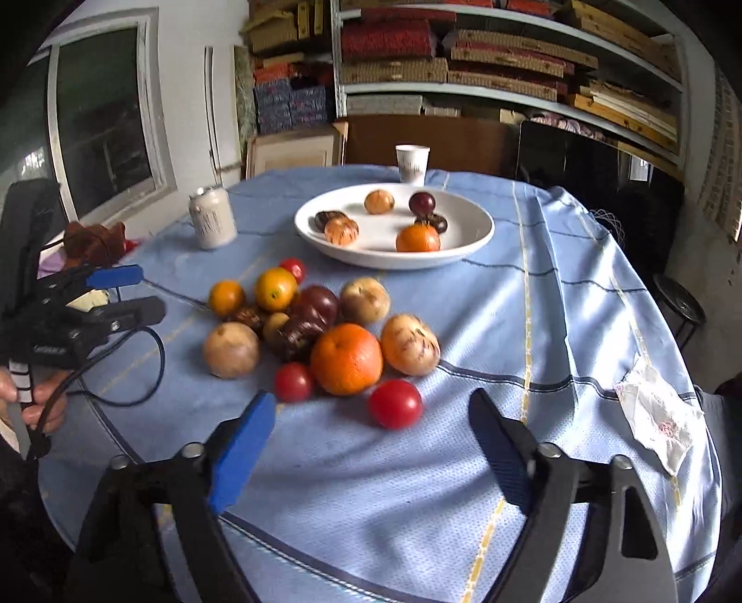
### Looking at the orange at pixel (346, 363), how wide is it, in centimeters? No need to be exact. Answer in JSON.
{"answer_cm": 5}

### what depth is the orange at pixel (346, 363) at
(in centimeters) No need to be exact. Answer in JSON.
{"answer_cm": 17}

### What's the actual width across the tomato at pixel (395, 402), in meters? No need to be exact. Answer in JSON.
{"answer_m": 0.03}

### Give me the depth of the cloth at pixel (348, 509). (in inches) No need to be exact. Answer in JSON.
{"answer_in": 5}

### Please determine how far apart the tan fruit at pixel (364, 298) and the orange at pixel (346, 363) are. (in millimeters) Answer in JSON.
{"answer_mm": 73}

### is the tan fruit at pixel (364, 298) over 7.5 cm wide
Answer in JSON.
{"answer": false}

